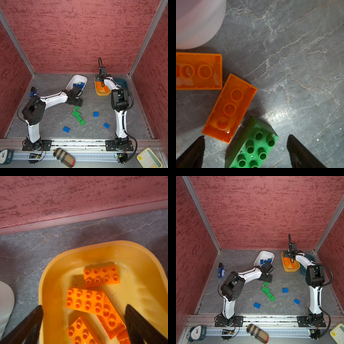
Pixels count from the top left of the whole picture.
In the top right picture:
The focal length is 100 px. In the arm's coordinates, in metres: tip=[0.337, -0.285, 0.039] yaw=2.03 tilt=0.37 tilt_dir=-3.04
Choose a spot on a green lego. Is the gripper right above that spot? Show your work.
Green lego: at (252, 146)
Going straight down, the gripper lands at: (242, 128)
Offset right in the image: about 0.009 m
Offset up in the image: about -0.011 m
Image right, in the arm's axes = (cos(yaw), sin(yaw)) = (cos(2.03), sin(2.03)) = (-0.443, 0.896)
Image up, in the arm's axes = (-sin(yaw), cos(yaw)) = (-0.896, -0.443)
Move = offset right * image right + offset up * image up = 0.009 * (-0.443, 0.896) + (-0.011) * (-0.896, -0.443) = (0.006, 0.013) m
Target = tip + move = (0.337, -0.285) + (0.006, 0.013) = (0.343, -0.272) m
Length of the move = sqrt(0.006^2 + 0.013^2) = 0.014 m
Lined up (within 0.02 m)? 0.014 < 0.02, so yes
